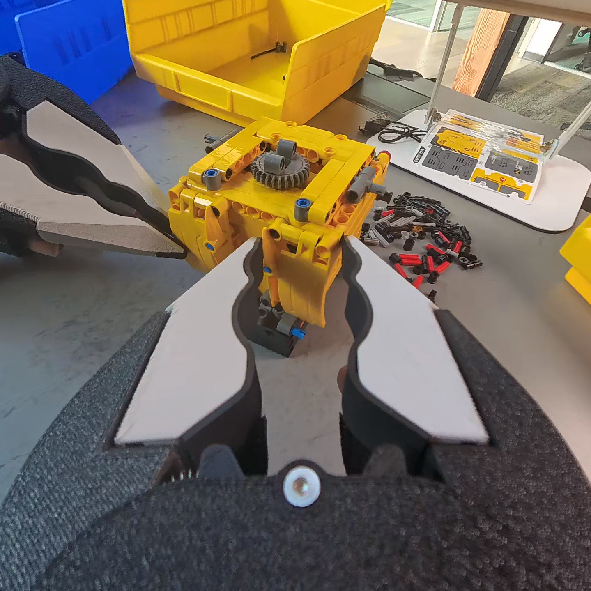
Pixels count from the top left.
Operator: Estimate the camera's range to the sticker sheet near [479, 159]. Report lengths in cm. Number only.
Robot: 34.6
Operator: Estimate the camera's range to the spot at pixel [112, 198]. Report lengths in cm. Number only.
Robot: 17.8
Operator: Estimate the camera's range to the spot at pixel [466, 444]. Report lengths in cm. Number only.
Robot: 6.3
Operator: Estimate the camera's range to the spot at pixel [569, 220]. Report lengths in cm. Number only.
Robot: 30.3
Operator: Estimate the camera's range to the spot at pixel [567, 404]. Report lengths in cm. Number only.
Robot: 20.1
Operator: Estimate the camera's range to the spot at pixel [465, 292]. Report lengths in cm. Number only.
Robot: 25.1
Operator: how far away is the spot at pixel [469, 44] from the camera in this shot
Report lengths in cm. Number only.
Robot: 201.9
Operator: what is distance of the spot at pixel [28, 454] to the camera
Report lengths in cm. Number only.
Robot: 17.5
